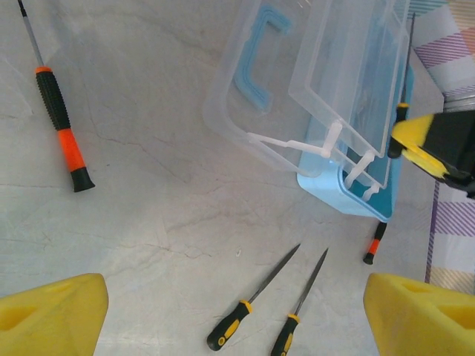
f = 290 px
Input: Looking through the camera, which side of the black-and-orange-handled screwdriver at 47,81 does the yellow-black screwdriver at 226,328 not sit on, left or right?
Output: left
Input: From the camera's view, which side of the yellow-black screwdriver at 226,328 should you push, right or left, to slide it toward the black-and-orange-handled screwdriver at 47,81?
Output: right
